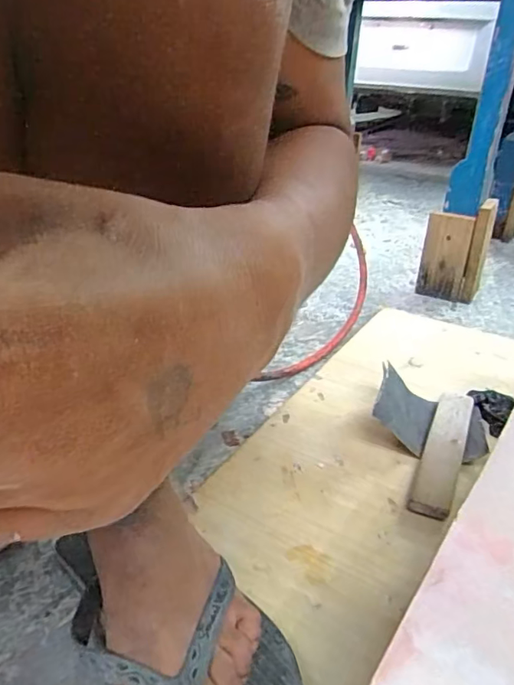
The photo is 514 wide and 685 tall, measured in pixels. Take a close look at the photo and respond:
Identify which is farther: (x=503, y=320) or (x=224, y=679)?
(x=503, y=320)

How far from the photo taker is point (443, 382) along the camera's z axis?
65.7 centimetres

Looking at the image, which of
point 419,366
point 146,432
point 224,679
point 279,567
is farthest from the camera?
point 419,366

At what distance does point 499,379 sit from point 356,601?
39.6cm

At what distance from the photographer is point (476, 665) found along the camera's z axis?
22.6cm

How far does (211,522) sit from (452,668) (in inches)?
10.78

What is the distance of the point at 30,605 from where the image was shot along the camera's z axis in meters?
0.425

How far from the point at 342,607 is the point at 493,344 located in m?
0.519

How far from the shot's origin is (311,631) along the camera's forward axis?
0.377 m

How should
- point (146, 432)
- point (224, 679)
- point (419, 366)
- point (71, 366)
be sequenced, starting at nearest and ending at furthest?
point (71, 366) → point (146, 432) → point (224, 679) → point (419, 366)

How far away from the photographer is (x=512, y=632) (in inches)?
9.46

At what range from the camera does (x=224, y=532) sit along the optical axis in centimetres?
45.7

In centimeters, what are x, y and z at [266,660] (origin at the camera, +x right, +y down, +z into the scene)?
(0.6, 21.7, 33.9)

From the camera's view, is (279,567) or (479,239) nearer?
(279,567)

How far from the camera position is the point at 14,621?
0.411 meters

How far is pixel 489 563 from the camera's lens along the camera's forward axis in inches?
10.80

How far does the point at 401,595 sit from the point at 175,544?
189 mm

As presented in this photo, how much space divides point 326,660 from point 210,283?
13.10 inches

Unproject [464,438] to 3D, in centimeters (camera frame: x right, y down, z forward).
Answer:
(22.5, 10.4, 54.5)

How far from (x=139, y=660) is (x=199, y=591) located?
0.058m

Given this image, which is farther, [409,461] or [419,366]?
[419,366]

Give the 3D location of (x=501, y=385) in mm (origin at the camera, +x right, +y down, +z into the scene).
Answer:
(315, 56, 650)

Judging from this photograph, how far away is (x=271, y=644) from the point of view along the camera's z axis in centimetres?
35.0
